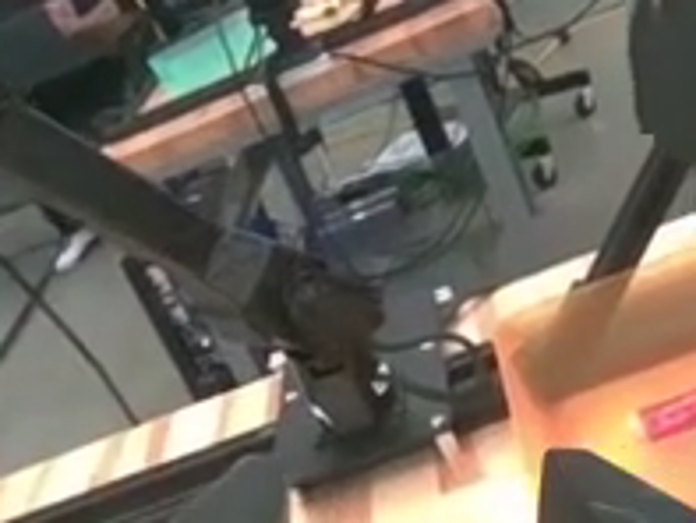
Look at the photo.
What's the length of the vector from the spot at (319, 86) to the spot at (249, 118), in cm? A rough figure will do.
Approximately 15 cm

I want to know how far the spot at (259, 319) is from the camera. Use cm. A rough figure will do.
Approximately 70 cm

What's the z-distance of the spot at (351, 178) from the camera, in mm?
Approximately 3532 mm

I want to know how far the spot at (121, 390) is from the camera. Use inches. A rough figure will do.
Approximately 136 in

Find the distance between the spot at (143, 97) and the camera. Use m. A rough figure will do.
Approximately 2.46 m

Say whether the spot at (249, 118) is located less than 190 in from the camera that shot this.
Yes

